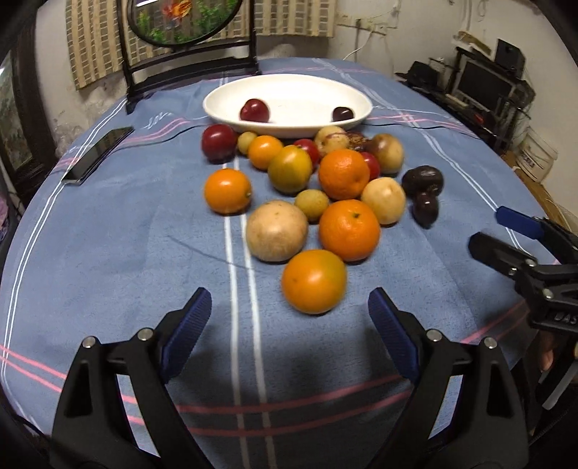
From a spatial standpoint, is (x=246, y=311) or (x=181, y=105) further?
(x=181, y=105)

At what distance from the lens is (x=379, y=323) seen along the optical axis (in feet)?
0.306

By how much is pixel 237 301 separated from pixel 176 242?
71 mm

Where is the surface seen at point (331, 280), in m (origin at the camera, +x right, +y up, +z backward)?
(0.023, -0.028, -0.116)

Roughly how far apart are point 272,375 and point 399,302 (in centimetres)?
9.5

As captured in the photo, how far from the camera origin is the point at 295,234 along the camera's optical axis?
143 mm

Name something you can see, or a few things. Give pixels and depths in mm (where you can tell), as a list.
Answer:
- blue striped tablecloth [108, 235]: 162 mm
- dark red plum [219, 142]: 210 mm
- lone orange [228, 191]: 163 mm
- black phone [98, 155]
- tan round fruit [276, 231]: 139 mm
- white oval plate [289, 90]: 360 mm

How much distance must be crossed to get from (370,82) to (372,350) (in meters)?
0.575

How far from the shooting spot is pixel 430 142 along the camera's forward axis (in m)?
0.279

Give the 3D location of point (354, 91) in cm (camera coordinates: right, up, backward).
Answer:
(11.5, 23.9, -32.0)

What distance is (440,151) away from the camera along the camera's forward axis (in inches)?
10.54

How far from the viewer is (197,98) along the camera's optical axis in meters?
0.361

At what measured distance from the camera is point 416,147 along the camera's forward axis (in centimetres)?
26.3

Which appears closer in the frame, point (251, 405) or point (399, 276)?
point (251, 405)

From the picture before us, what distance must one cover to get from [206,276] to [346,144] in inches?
6.98

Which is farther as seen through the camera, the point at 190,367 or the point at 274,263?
the point at 274,263

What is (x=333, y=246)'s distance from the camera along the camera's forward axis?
142 millimetres

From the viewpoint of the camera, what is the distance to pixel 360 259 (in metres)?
0.147
